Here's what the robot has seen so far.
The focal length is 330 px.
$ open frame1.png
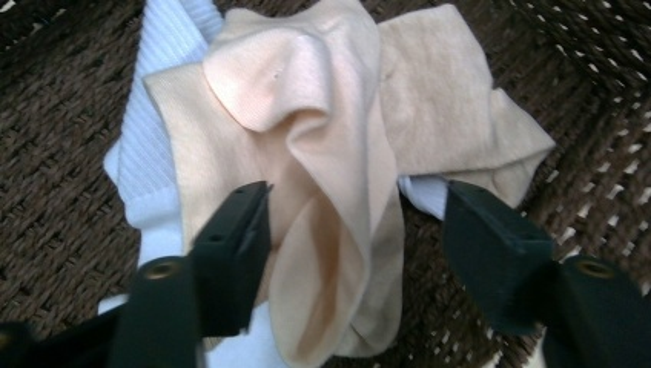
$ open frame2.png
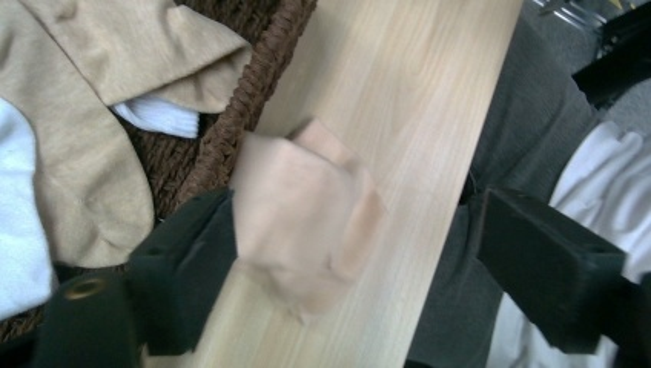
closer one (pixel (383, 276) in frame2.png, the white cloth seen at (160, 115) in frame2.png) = white cloth seen at (160, 115) in frame2.png
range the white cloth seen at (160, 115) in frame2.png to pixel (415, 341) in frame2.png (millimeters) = 315
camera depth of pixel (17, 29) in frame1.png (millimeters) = 159
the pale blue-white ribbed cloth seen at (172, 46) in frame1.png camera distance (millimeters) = 139
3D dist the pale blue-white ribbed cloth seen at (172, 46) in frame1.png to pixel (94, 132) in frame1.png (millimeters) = 63
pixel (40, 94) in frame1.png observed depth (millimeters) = 159
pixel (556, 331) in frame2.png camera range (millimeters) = 70
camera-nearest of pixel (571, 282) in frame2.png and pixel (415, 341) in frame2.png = pixel (571, 282) in frame2.png
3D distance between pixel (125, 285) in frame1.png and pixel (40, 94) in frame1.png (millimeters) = 101
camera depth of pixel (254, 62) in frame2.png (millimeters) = 118
